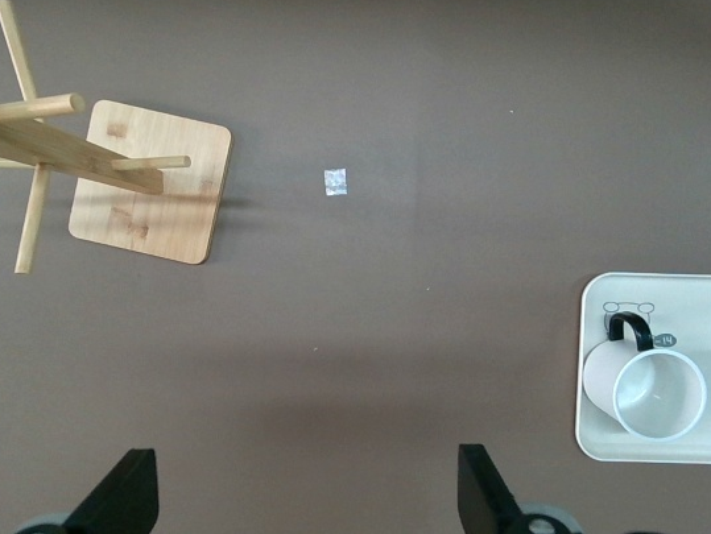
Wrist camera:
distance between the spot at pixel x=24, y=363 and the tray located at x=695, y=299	783 mm
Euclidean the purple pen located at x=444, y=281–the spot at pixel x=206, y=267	Not in view
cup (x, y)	x=645, y=385
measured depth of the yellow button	No yellow button visible
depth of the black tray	Not in the image
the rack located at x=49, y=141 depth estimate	338 mm
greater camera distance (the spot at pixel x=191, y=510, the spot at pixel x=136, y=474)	The spot at pixel x=191, y=510
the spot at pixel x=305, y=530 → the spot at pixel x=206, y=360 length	231 mm
